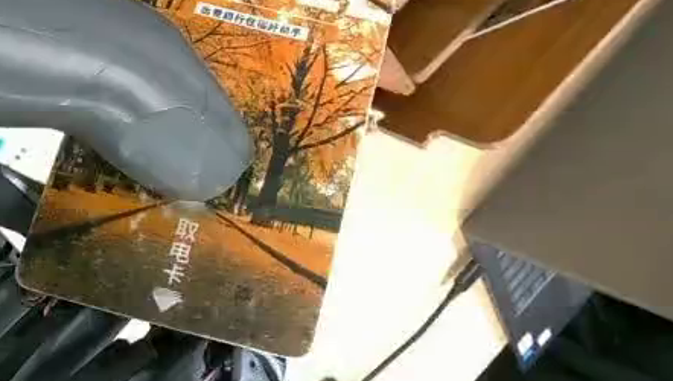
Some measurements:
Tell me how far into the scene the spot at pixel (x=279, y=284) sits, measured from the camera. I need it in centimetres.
12.1 cm.
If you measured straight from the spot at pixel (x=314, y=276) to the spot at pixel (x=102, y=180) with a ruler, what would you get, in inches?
Roughly 1.7 in.
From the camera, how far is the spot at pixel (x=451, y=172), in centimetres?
Approximately 45.7 cm.
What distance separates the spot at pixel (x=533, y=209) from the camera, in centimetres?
Roughly 45.5 cm from the viewpoint.
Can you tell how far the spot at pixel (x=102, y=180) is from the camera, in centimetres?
Roughly 11.9 cm.
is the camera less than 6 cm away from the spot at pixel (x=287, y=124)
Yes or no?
No
